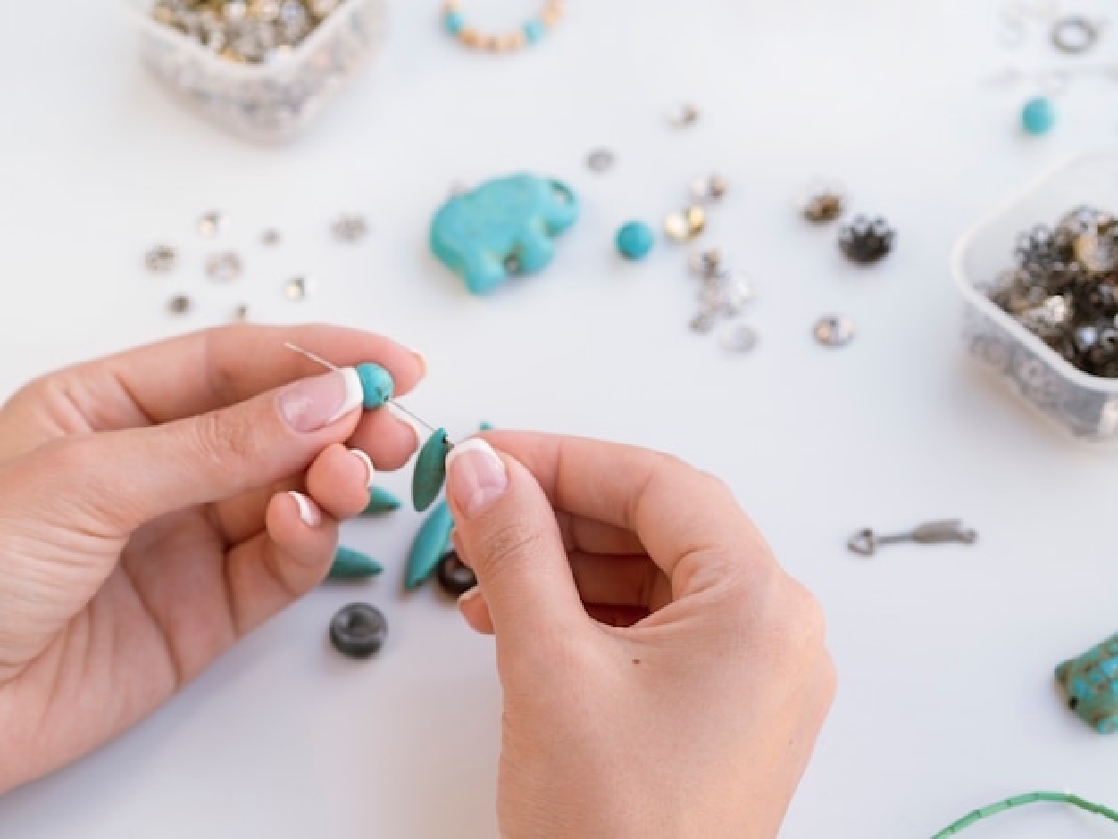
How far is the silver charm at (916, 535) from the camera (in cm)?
28.9
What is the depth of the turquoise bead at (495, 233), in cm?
33.5
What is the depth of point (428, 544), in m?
0.287
